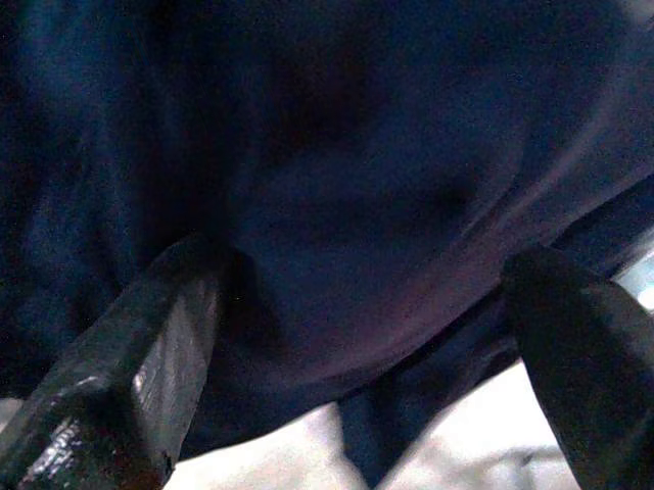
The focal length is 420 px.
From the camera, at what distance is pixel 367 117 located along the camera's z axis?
0.261ft

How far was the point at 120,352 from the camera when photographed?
0.186 feet

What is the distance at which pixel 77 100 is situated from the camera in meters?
0.07

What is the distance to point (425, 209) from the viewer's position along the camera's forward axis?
89 millimetres

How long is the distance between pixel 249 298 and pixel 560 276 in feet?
0.21

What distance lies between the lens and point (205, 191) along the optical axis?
8.7 cm

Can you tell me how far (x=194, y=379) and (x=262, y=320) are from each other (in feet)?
0.09

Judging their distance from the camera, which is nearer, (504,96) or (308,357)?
(504,96)

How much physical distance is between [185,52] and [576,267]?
3.17 inches

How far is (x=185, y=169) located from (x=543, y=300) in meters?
0.07

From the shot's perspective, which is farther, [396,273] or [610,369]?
[396,273]

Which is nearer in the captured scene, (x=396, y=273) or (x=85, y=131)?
(x=85, y=131)

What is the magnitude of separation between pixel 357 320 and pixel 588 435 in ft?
0.18

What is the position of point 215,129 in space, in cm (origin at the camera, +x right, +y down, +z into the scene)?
(-2.1, -2.1, 7.8)

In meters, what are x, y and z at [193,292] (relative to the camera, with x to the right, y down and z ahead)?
(-0.024, 0.010, 0.075)

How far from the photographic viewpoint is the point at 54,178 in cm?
7.8

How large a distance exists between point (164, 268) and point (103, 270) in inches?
0.84

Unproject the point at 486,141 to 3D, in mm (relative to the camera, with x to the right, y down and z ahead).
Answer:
(32, -19, 82)

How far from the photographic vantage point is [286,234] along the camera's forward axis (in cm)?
9.3

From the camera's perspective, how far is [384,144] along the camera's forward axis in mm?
83

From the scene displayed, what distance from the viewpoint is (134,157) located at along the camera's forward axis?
76 millimetres
